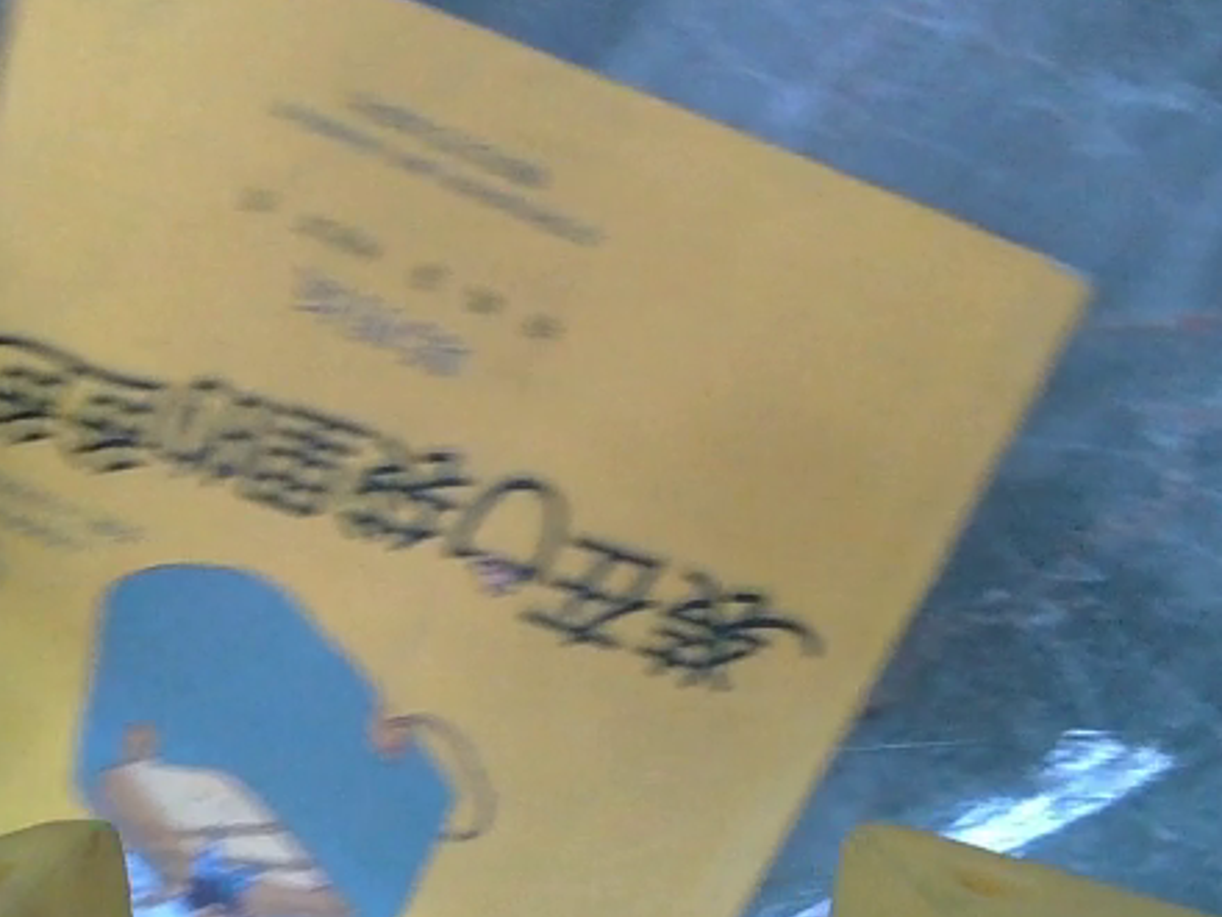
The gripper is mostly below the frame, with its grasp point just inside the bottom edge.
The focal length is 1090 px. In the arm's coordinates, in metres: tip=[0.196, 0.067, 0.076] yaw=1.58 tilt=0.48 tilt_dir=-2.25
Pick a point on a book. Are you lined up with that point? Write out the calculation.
Book: at (445, 459)
Spot straight below the gripper: (634, 677)
Gap right in the picture ~ -0.025 m
Gap up in the picture ~ 0.027 m
Picture right, in the arm's axes = (cos(yaw), sin(yaw)) = (cos(1.58), sin(1.58)) = (-0.009, 1.000)
Picture up, in the arm's axes = (-sin(yaw), cos(yaw)) = (-1.000, -0.009)
Move = gap right * picture right + gap up * picture up = -0.025 * (-0.009, 1.000) + 0.027 * (-1.000, -0.009) = (-0.027, -0.025) m
Target = tip + move = (0.196, 0.067) + (-0.027, -0.025) = (0.169, 0.042) m
Length of the move = sqrt((-0.027)**2 + (-0.025)**2) = 0.037 m
Lined up (within 0.02 m)? 0.037 >= 0.02, so no
